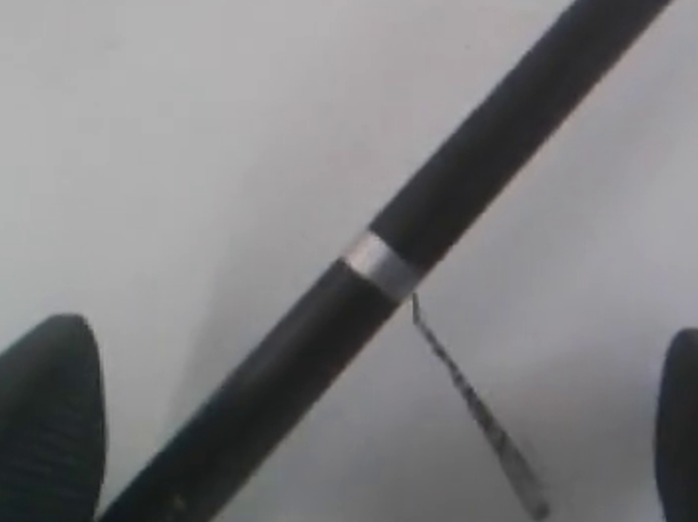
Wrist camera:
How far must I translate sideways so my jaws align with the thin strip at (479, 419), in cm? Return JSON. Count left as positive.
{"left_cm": -1.6}
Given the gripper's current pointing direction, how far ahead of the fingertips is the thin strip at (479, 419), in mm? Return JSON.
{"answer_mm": 23}
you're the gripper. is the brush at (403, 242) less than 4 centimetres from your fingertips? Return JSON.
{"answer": true}
